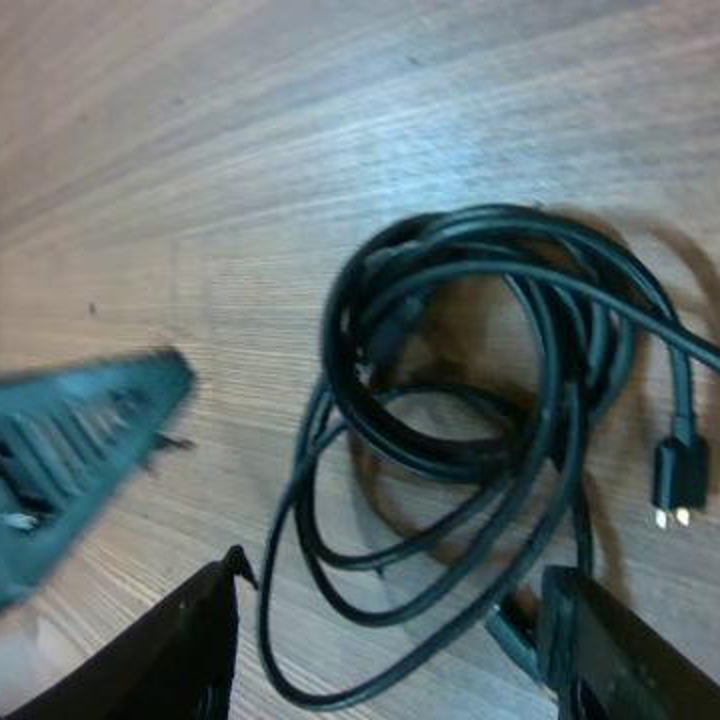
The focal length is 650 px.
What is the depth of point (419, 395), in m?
0.262
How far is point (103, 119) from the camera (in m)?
0.421
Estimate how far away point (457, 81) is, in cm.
23.6
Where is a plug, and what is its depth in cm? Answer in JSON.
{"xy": [681, 461], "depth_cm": 18.6}
